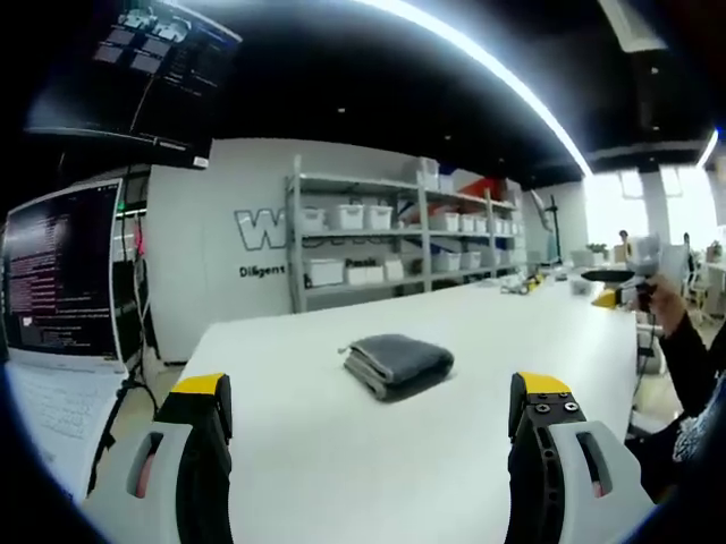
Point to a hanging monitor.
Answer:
[136,68]

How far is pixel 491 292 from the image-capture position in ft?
4.240

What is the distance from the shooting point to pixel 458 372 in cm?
46.1

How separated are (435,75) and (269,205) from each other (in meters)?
2.736

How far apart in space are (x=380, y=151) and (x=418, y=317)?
3.652 m

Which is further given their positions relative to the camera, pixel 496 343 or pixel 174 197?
pixel 174 197

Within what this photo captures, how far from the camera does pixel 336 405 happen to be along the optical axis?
37.9cm

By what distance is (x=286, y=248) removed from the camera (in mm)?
3097

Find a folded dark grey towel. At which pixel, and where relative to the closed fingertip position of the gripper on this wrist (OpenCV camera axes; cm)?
[397,364], offset (6.0, 12.7, 30.6)

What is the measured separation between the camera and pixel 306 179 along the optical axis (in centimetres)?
248.3

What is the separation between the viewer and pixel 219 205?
2581mm

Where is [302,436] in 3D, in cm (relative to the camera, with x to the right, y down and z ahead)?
(-9.7, 24.8, 28.8)

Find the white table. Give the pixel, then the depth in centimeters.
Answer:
(340, 465), 23.2 centimeters

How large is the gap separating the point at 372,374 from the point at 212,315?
2.859m

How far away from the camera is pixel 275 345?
0.698 meters

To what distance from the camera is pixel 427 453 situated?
0.793ft

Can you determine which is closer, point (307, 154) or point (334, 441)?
point (334, 441)

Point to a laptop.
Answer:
[64, 282]

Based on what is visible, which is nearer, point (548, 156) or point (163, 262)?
point (163, 262)

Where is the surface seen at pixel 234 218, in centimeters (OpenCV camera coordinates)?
(-170.9, -68.0, 270.7)

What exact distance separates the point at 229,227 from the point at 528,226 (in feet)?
21.185
